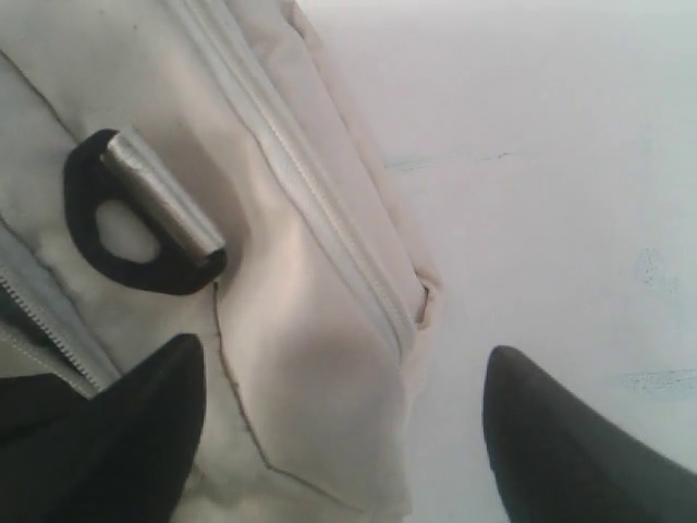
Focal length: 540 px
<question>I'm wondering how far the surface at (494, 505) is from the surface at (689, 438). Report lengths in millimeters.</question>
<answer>90</answer>
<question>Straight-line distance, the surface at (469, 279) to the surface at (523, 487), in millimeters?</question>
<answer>181</answer>
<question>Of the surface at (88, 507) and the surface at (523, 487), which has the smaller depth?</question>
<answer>surface at (88, 507)</answer>
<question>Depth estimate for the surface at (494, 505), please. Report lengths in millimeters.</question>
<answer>249</answer>
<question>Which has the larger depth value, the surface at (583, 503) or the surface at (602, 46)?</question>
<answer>surface at (602, 46)</answer>
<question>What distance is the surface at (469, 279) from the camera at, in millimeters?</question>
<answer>275</answer>
